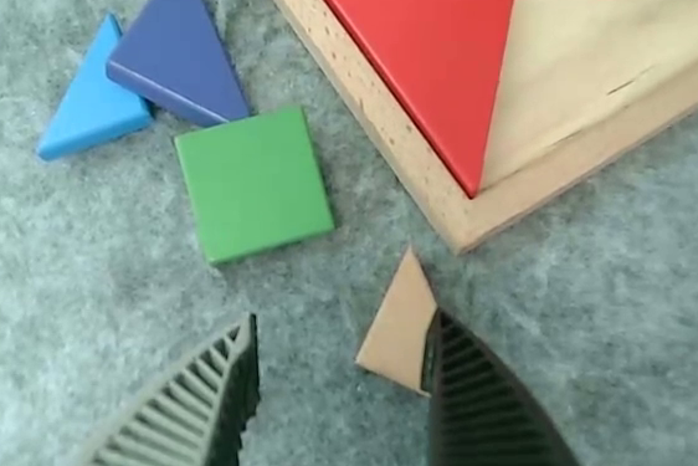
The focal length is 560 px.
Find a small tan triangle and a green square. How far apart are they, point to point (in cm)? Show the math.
Small tan triangle: pixel (400, 327), depth: about 13.0 cm
Green square: pixel (253, 184), depth: about 13.1 cm
Difference across the image: about 4.7 cm
Depth difference = 13.1 - 13.0 = 0.1 cm
Total distance = sqrt(difference across the image^2 + depth difference^2) = sqrt(4.7^2 + 0.1^2) = 4.7 cm
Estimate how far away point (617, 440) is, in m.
0.133
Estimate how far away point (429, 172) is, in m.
0.137
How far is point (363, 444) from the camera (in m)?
0.137
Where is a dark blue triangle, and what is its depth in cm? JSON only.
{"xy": [179, 55], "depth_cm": 14.5}
